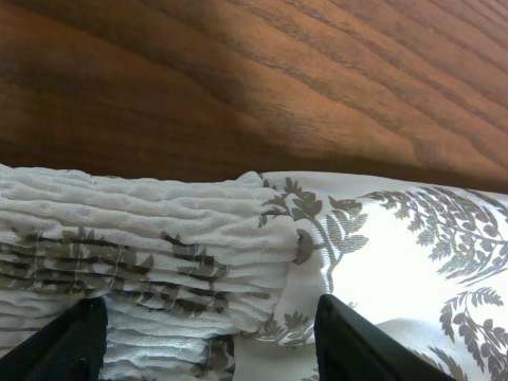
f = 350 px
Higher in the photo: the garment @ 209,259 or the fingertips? the garment @ 209,259
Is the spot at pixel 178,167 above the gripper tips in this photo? yes
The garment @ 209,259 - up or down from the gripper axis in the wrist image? up
